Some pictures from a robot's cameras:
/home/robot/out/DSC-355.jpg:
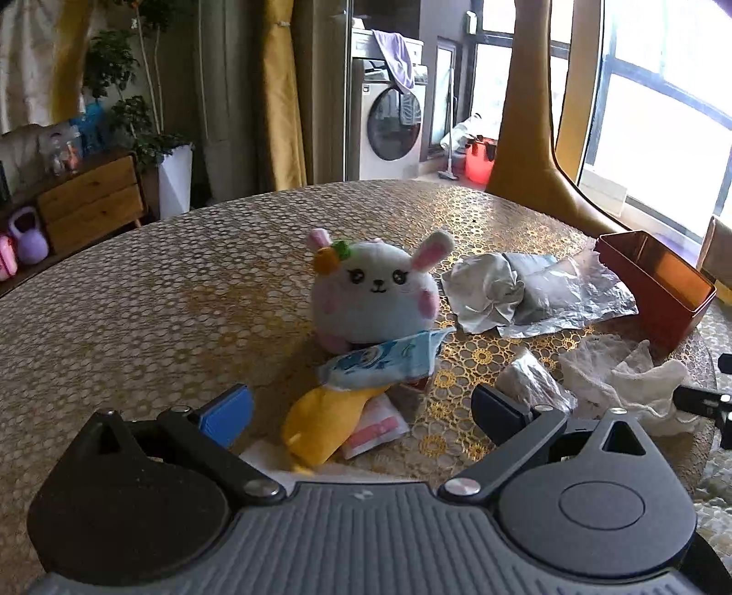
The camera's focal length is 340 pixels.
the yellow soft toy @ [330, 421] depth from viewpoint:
0.21 m
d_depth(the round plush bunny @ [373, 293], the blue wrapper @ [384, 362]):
0.04 m
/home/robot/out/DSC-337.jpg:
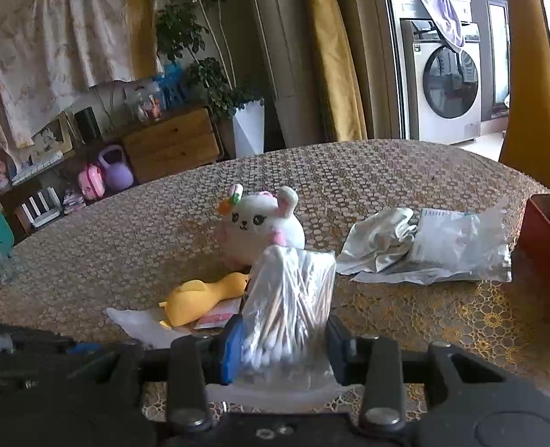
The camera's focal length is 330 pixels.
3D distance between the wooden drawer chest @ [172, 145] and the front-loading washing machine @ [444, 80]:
1.64 m
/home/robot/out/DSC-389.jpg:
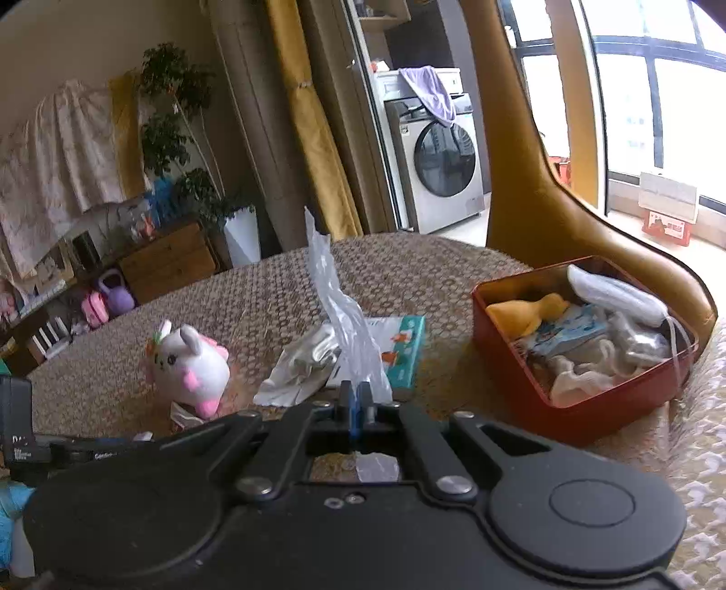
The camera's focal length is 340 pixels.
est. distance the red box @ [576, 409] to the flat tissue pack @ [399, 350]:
0.19 m
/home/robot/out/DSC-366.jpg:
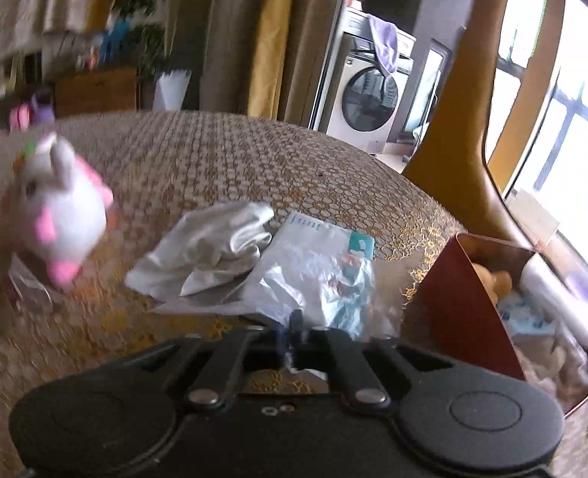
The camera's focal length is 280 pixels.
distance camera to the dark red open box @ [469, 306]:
0.18 m
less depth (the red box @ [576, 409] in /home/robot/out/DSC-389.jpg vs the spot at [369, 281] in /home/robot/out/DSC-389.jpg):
The red box @ [576, 409] in /home/robot/out/DSC-389.jpg
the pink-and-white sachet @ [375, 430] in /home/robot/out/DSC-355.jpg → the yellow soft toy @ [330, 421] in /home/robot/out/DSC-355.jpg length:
0.04 m
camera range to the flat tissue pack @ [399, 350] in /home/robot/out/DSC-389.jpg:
0.35 m
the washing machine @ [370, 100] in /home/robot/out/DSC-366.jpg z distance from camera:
1.69 m
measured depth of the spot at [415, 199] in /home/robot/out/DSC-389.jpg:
1.83 m
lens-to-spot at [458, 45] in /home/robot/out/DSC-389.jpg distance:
1.62 m
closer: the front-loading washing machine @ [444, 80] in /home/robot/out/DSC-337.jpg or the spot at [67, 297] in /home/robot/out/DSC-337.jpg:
The spot at [67, 297] in /home/robot/out/DSC-337.jpg
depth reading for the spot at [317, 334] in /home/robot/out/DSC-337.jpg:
0.13 m
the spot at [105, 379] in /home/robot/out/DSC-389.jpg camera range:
0.48 m
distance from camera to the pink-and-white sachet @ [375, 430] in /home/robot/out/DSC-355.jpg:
0.24 m
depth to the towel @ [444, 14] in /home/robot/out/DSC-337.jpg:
1.45 m
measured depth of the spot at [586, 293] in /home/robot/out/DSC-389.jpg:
0.29 m
